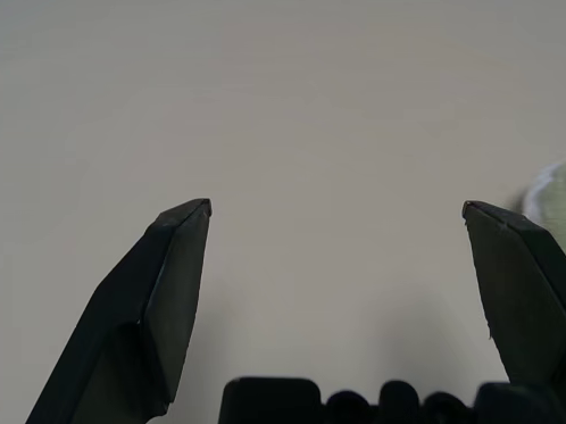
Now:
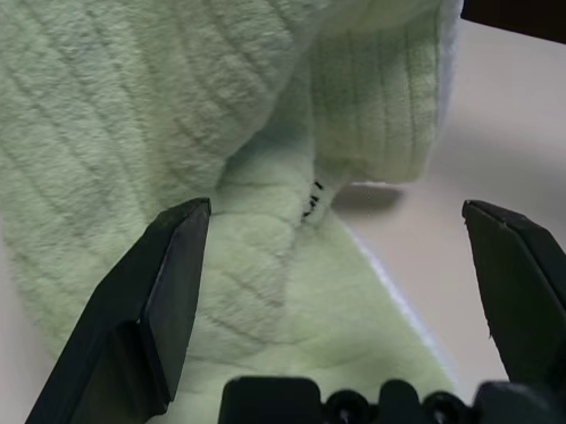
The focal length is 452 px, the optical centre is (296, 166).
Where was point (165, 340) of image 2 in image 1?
on the gripper
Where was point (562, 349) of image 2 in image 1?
on the gripper
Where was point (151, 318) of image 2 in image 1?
on the gripper
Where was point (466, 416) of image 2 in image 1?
on the gripper
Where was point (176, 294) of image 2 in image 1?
on the gripper
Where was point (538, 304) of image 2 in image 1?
on the gripper
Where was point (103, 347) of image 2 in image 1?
on the gripper
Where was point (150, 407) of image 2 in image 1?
on the gripper
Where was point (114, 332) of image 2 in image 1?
on the gripper
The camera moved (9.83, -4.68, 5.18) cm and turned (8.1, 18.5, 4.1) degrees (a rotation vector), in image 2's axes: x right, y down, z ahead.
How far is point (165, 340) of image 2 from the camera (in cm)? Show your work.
Match in image 1: it moves with the camera, so can't triangulate
Depth ≈ 8.3 cm
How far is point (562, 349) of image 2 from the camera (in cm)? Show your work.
Match in image 1: it moves with the camera, so can't triangulate
Depth ≈ 7.4 cm
